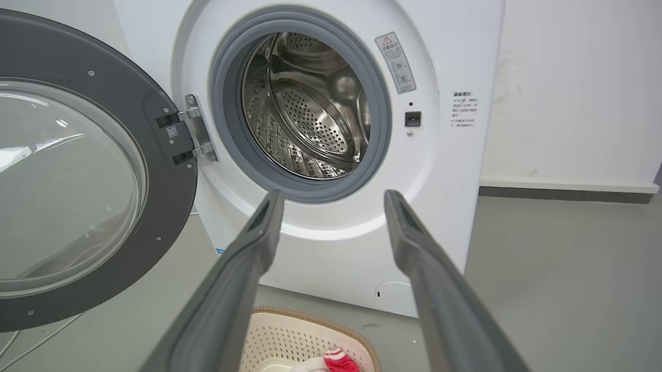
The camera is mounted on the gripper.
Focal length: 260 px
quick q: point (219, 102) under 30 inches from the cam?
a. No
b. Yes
b
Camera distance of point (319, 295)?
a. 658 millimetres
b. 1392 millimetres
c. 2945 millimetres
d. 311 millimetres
a
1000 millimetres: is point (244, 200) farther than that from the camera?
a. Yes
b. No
b
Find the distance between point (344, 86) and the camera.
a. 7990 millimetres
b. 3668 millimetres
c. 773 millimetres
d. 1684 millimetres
c
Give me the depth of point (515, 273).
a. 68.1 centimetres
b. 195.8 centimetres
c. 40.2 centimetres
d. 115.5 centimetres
a
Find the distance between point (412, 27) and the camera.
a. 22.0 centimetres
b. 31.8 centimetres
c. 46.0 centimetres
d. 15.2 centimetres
b
